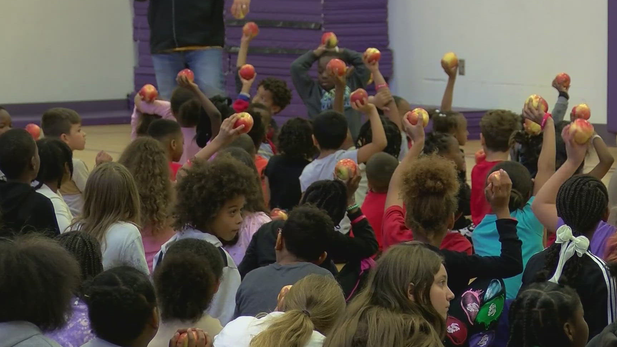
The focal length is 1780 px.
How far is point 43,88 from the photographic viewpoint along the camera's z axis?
26544 millimetres

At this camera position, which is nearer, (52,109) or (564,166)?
(564,166)

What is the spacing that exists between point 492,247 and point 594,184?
124 centimetres

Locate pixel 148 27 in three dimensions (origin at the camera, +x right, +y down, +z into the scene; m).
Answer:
(-2.39, -2.18, 26.43)

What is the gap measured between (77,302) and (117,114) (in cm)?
2175

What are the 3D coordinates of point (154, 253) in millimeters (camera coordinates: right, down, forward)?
(-698, 363, 8073)

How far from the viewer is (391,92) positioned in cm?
2624

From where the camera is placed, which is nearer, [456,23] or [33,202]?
[33,202]

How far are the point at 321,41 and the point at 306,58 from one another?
8277mm

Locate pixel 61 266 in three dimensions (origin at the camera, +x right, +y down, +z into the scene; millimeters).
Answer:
(-687, 259, 4944)

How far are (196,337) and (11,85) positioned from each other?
71.0 feet

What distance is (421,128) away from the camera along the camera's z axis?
31.0 feet

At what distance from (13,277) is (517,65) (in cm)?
1762

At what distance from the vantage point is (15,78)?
26.0 metres

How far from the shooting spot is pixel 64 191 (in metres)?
10.1

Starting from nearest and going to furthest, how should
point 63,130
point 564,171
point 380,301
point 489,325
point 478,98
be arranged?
point 380,301 < point 489,325 < point 564,171 < point 63,130 < point 478,98

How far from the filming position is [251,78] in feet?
45.0

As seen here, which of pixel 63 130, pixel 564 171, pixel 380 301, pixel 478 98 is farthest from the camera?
pixel 478 98

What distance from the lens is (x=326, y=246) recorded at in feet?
21.8

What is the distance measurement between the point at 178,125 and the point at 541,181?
2593 mm

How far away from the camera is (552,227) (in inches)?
296

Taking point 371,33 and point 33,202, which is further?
point 371,33

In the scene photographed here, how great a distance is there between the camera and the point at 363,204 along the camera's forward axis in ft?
33.0
